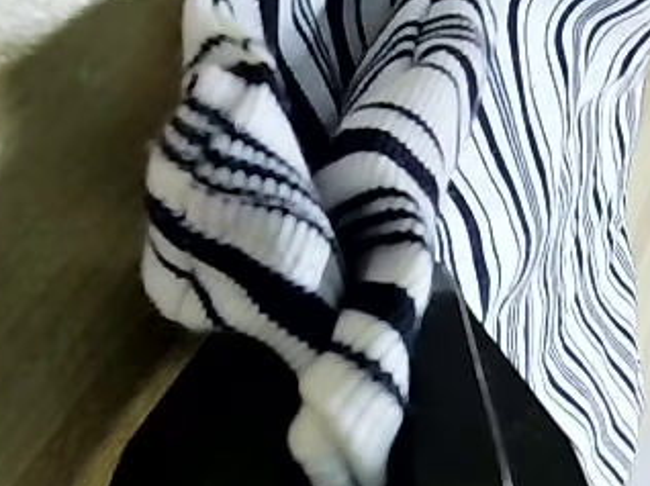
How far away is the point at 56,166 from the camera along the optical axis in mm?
71

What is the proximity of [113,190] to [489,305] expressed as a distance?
0.288ft

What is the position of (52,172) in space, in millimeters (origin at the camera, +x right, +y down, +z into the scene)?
(-30, -8, 71)

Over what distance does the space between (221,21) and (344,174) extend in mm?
23

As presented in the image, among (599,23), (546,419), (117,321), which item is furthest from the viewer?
(599,23)

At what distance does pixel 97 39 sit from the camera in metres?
0.071

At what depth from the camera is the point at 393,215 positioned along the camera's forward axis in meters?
0.069

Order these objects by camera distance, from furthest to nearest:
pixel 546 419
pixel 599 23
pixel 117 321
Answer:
1. pixel 599 23
2. pixel 117 321
3. pixel 546 419

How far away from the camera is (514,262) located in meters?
0.141

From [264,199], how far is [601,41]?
120 mm

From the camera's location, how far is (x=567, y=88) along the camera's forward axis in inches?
5.69

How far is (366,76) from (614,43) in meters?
0.096

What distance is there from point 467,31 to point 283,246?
0.051 meters

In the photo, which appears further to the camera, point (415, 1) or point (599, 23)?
point (599, 23)

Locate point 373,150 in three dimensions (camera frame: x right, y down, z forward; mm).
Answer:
(6, -11, 74)

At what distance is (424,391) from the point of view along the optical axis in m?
0.060

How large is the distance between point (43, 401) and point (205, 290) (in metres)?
0.028

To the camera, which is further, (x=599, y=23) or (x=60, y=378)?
(x=599, y=23)

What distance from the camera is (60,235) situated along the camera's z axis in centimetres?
7.3

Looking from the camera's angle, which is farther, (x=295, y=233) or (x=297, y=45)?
(x=297, y=45)

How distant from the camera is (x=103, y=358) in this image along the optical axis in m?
0.082

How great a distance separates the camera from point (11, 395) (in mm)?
76

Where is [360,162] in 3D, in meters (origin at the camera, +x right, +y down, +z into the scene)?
(0.004, -0.010, 0.073)
